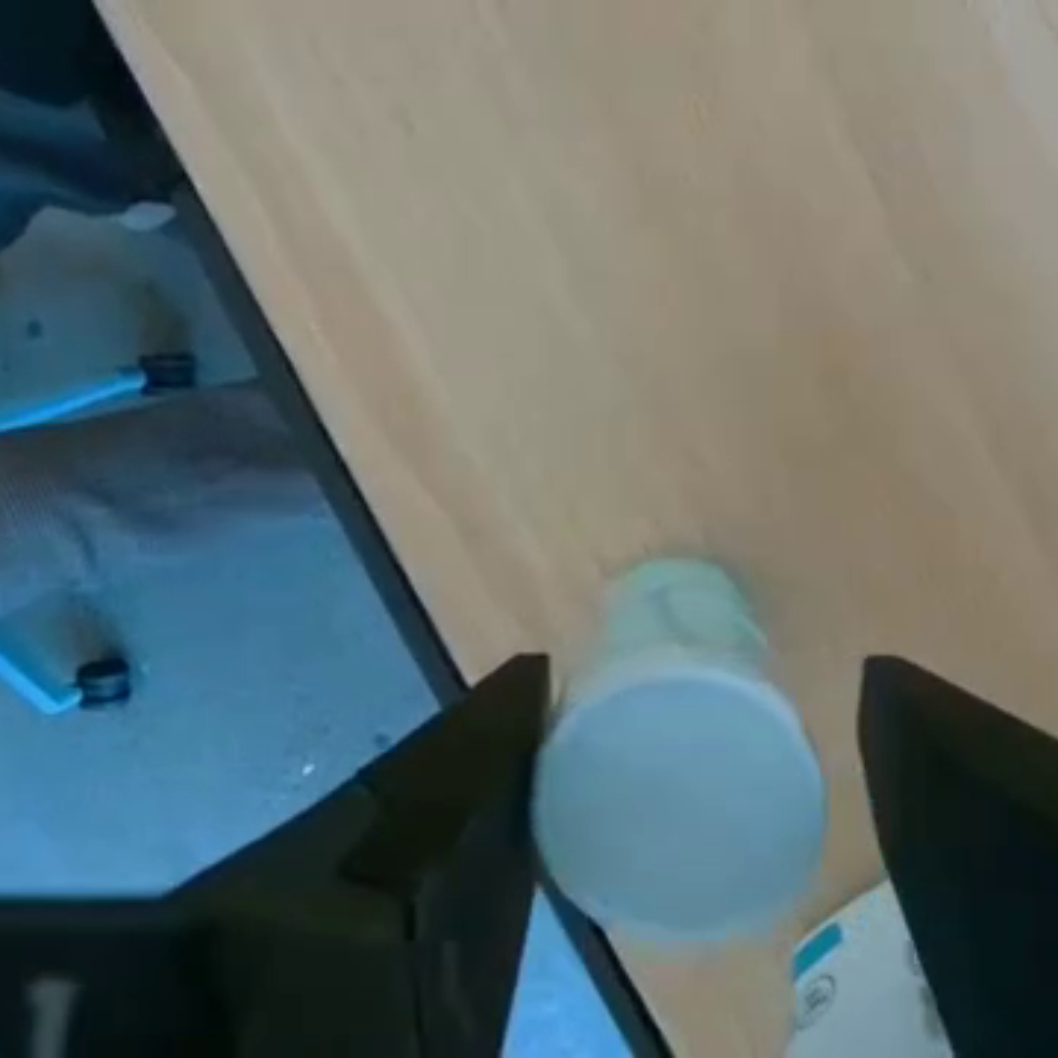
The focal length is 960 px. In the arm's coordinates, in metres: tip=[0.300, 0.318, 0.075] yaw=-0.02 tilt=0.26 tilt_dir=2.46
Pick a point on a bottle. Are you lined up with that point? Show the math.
Bottle: pixel (677, 780)
Going straight down, the gripper lands at: (726, 690)
Offset right in the image: about -0.002 m
Offset up in the image: about 0.000 m
Image right, in the arm's axes = (cos(yaw), sin(yaw)) = (cos(-0.02), sin(-0.02)) = (1.000, -0.020)
Image up, in the arm's axes = (-sin(yaw), cos(yaw)) = (0.020, 1.000)
Move = offset right * image right + offset up * image up = -0.002 * (1.000, -0.020) + 0.000 * (0.020, 1.000) = (-0.002, 0.000) m
Target = tip + move = (0.300, 0.318) + (-0.002, 0.000) = (0.298, 0.318) m
Length of the move = sqrt((-0.002)^2 + 0.000^2) = 0.002 m
Lined up (within 0.02 m)? 0.002 < 0.02, so yes
